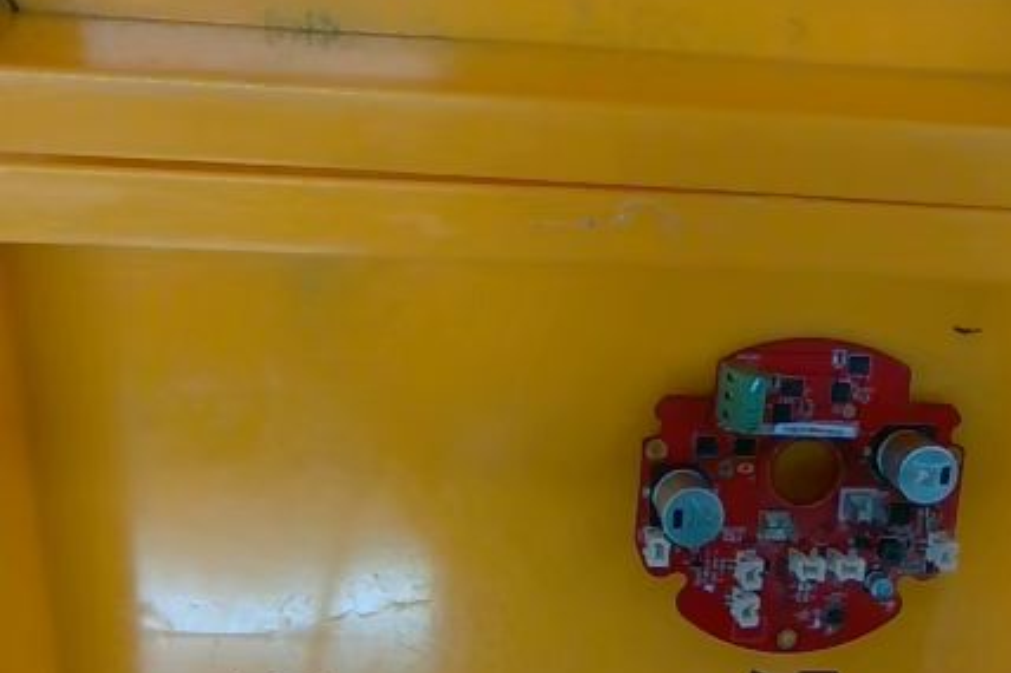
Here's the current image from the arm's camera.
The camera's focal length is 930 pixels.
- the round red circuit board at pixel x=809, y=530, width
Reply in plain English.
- A gripper closing on the round red circuit board at pixel x=809, y=530 needs an opening of about 90 mm.
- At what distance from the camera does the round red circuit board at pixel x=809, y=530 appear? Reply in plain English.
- The depth of the round red circuit board at pixel x=809, y=530 is 257 mm.
